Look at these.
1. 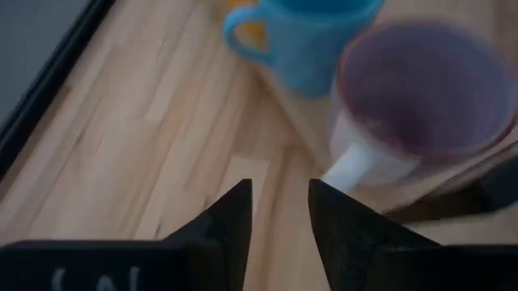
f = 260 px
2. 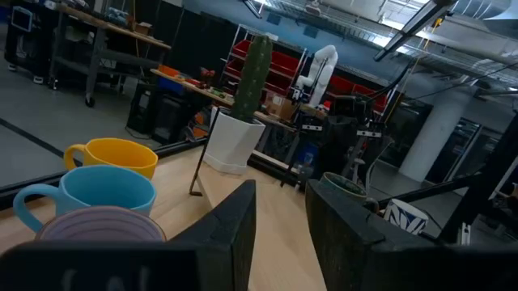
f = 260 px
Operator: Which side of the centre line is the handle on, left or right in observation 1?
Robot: right
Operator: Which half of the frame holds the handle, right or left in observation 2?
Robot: left
